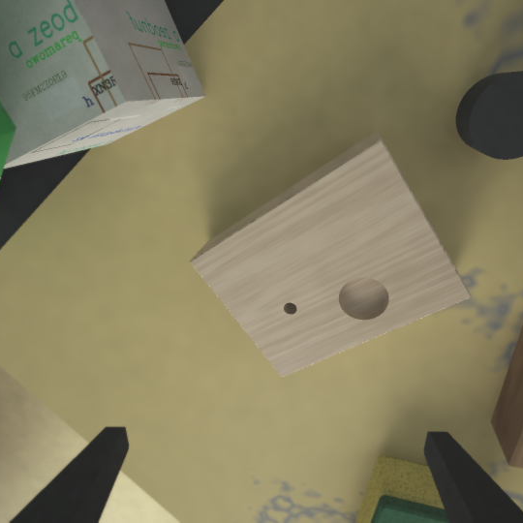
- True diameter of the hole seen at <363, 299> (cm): 1.7
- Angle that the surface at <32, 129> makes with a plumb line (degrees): 90
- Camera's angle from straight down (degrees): 28
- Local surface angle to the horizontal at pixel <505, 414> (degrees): 90
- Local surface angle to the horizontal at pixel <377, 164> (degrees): 0
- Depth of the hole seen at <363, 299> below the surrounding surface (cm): 0.4
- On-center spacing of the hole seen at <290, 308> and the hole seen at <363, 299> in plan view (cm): 2.6
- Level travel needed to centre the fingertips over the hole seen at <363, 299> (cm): 3.5
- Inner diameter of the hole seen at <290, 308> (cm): 0.5
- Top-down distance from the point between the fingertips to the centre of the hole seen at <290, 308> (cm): 1.9
